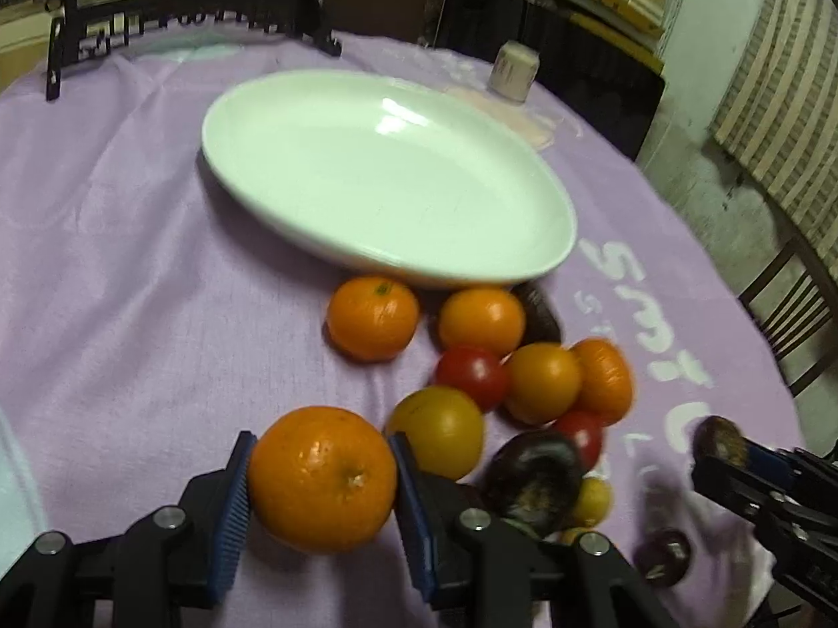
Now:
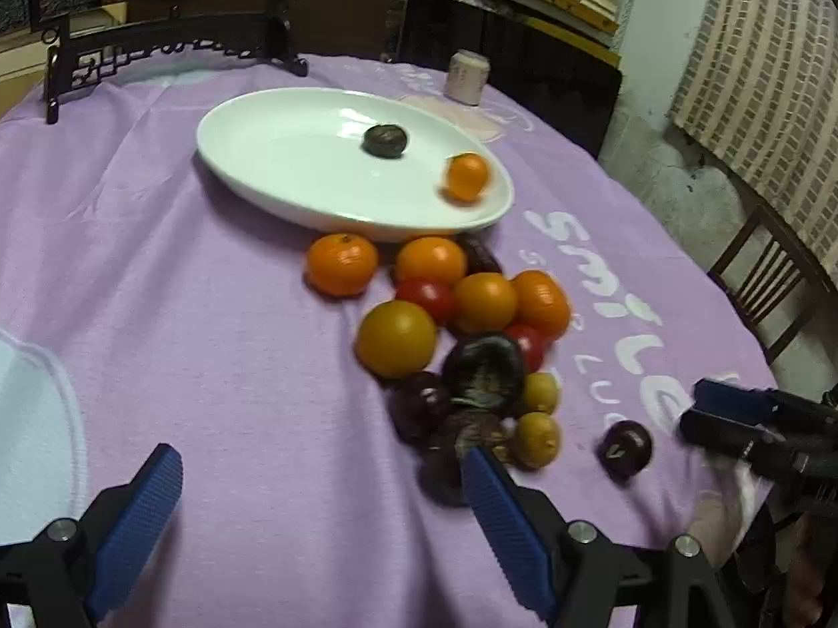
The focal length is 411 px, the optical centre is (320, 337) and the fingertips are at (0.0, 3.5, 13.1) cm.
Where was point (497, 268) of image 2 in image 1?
[557, 330]
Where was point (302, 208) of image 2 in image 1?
[328, 241]
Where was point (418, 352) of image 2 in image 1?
[462, 458]
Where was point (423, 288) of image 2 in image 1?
[472, 363]
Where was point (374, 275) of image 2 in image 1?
[412, 335]
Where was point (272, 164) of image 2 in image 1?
[294, 173]
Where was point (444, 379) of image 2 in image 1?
[487, 493]
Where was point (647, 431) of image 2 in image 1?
[688, 540]
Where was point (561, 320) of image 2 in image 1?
[623, 406]
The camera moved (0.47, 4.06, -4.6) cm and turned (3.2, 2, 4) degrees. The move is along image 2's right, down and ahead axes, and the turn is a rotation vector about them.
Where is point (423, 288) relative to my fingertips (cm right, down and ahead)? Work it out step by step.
Match in image 1: (472, 363)
Lens distortion: small
Without the rotation = (472, 363) rotated by (-3.2, -2, -4) degrees = (459, 376)
Disparity in y = 376 - 288 = 88 px
Pixels from centre = 376 - 337 = 39 px
Depth = (focal length · move down - pixels from centre · move ahead) / disparity = (411 · 4.06 - 39 · (-4.6)) / 88 = (1668.66 - (-179.4)) / 88 = 1848.06 / 88 = 21.0 cm
Right of the camera ≈ 5.4 cm
Down from the camera ≈ -2.6 cm
From the fingertips = (right, down, depth) - fingertips = (5.4, -2.6, 21.0) - (0.0, 3.5, 13.1) = (5.4, -6.1, 7.9) cm
If I closed now, would that point be between the fingertips? no
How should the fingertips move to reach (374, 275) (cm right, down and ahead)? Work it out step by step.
Match in image 1: (412, 335)
Lens distortion: small
Without the rotation = (412, 335) rotated by (-3.2, -2, -4) degrees = (398, 352)
Disparity in y = 352 - 275 = 77 px
Pixels from centre = 352 - 337 = 15 px
Depth = (focal length · move down - pixels from centre · move ahead) / disparity = (411 · 4.06 - 15 · (-4.6)) / 77 = (1668.66 - (-69)) / 77 = 1737.66 / 77 = 22.6 cm
Right of the camera = (x - centre x) · depth / focal length = (374 - 320) · 22.6 / 411 = 3.0 cm
Down from the camera = (y - centre y) · depth / focal length = (275 - 337) · 22.6 / 411 = -3.4 cm
From the fingertips = (right, down, depth) - fingertips = (3.0, -3.4, 22.6) - (0.0, 3.5, 13.1) = (3.0, -6.9, 9.5) cm
If I closed now, would that point be between the fingertips? no
